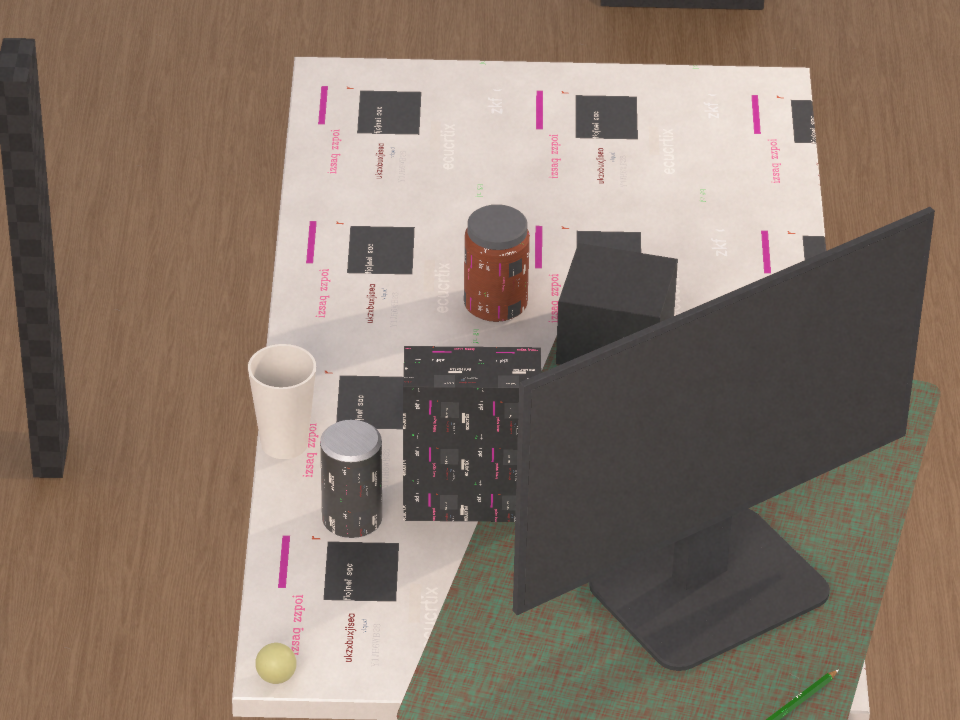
**Question:** What's the camera depth reading for the ball at (275, 663)? No need to be exact.
**Answer:** 3.5 m.

**Question:** Give me the direct distance from the ball at (275, 663) to the jar at (496, 263). No need to be exact.
**Answer:** 0.6 m.

**Question:** Report the depth value at the can at (351, 478). No need to be exact.
**Answer:** 3.7 m.

